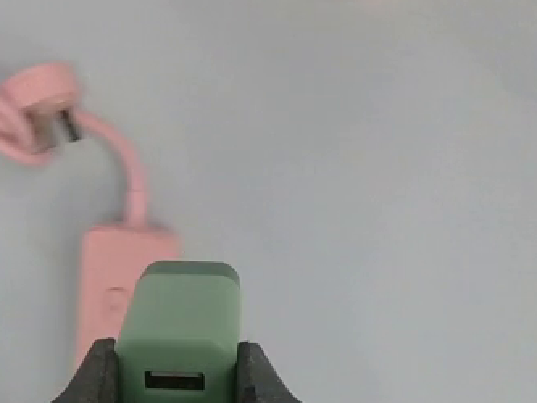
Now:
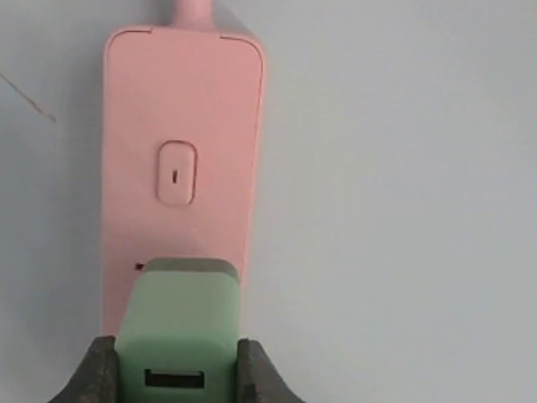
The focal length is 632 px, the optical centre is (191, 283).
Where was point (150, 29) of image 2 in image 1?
[109, 227]
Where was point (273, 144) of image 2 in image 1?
hidden
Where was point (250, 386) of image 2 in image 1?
on the gripper
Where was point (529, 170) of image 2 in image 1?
[332, 320]
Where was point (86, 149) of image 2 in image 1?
[78, 285]
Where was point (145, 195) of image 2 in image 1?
[100, 317]
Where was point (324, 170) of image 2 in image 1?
hidden
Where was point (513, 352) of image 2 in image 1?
out of view
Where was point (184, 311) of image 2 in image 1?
moved
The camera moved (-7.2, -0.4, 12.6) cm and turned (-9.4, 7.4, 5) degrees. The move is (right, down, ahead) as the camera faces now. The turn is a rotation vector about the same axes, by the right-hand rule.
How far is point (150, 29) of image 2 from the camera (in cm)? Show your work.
Match in image 1: (109, 227)
Lens distortion: small
With the camera's turn undone = (109, 227) rotated by (9.4, -7.4, -5) degrees = (11, 129)
Shift in x = 11 − 150 = -139 px
Pixels from centre = 11 − 191 = -180 px
Depth = (focal length × move right − pixels from centre × move ahead) ÷ shift = (632 × (-7.2) − (-180) × 12.6) ÷ (-139) = (-4550.4 − (-2268)) ÷ (-139) = -2282.4 ÷ (-139) = 16.4 cm
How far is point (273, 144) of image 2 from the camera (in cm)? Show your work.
Match in image 1: hidden, so can't triangulate
Depth by eye ≈ 19.0 cm
